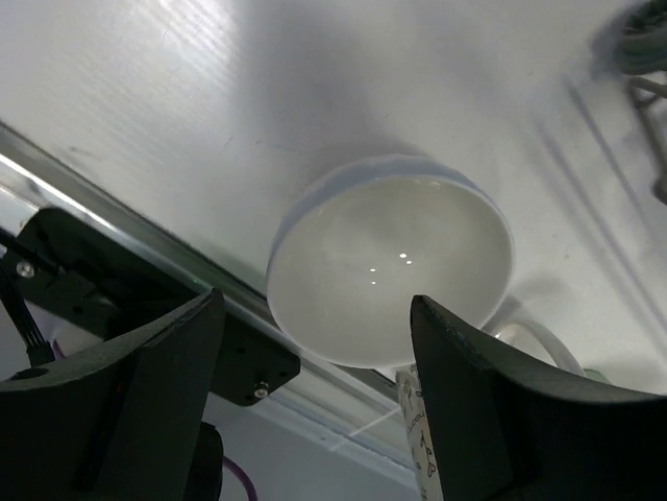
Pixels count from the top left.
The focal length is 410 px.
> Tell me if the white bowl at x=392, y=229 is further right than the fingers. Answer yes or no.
yes
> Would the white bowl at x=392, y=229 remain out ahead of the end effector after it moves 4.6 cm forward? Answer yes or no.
yes
